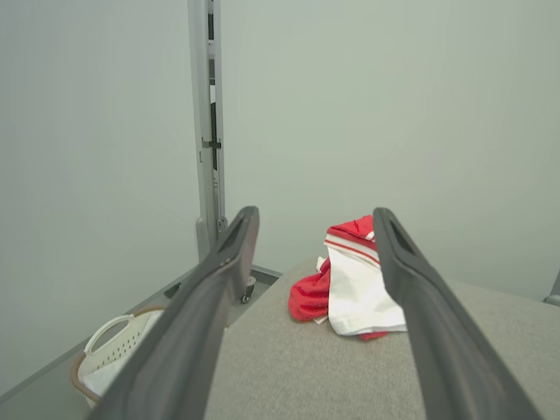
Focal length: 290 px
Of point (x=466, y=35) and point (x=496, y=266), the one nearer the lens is point (x=466, y=35).
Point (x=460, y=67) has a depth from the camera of 57.1 centimetres.
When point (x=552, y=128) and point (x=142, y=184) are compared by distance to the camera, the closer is point (x=552, y=128).
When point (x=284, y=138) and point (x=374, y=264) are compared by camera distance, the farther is point (x=284, y=138).
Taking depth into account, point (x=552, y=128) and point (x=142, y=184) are 93.8 centimetres apart.
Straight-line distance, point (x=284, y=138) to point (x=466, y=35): 50.0 centimetres.
